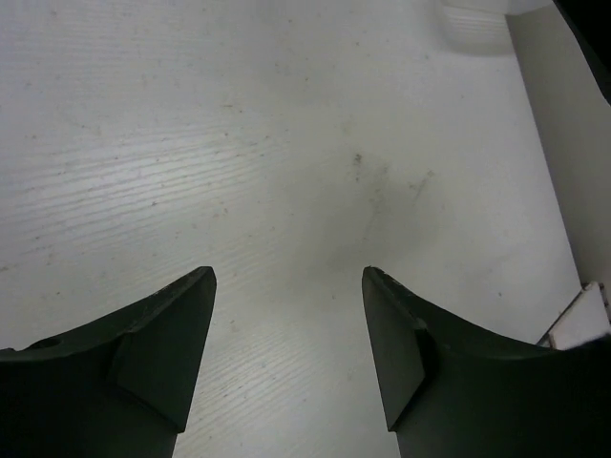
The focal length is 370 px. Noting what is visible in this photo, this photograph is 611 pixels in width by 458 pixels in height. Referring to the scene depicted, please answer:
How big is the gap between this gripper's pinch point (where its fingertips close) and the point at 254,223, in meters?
0.103

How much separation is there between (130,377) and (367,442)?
254 mm

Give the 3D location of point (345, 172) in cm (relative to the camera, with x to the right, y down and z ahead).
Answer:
(3.8, -5.0, 30.0)

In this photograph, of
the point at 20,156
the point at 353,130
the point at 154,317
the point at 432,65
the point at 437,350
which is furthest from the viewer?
the point at 432,65

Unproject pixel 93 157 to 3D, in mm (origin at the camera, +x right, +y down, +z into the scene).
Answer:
(-109, -41, 196)

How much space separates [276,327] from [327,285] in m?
0.053

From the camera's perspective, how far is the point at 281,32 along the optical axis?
280 millimetres

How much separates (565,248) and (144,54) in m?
0.595

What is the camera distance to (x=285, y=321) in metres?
0.252

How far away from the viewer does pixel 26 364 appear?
49mm

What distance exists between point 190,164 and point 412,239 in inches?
8.25

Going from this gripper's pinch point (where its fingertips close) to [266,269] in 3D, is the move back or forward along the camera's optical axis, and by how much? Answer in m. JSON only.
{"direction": "forward", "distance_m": 0.099}

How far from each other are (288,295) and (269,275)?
0.067ft

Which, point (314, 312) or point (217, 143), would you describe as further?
point (314, 312)

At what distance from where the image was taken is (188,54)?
23.4 cm

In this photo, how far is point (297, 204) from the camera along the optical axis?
26.9 centimetres

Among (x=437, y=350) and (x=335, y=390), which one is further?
(x=335, y=390)

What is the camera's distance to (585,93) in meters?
0.515

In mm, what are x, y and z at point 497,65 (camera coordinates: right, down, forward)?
(262, -222, 483)

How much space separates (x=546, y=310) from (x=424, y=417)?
1.654 feet

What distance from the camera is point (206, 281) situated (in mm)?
141

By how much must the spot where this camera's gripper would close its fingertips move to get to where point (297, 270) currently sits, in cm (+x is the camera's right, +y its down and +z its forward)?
(0.4, 0.9, 11.3)

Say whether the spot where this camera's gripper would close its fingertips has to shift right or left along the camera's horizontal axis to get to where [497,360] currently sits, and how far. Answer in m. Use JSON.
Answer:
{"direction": "right", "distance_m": 0.031}

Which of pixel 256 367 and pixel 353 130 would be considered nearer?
pixel 256 367

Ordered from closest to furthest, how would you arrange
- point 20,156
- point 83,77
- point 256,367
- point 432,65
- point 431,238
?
1. point 20,156
2. point 83,77
3. point 256,367
4. point 431,238
5. point 432,65

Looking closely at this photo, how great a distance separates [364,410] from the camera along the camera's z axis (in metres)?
0.282

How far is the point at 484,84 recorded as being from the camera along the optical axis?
45.6 centimetres
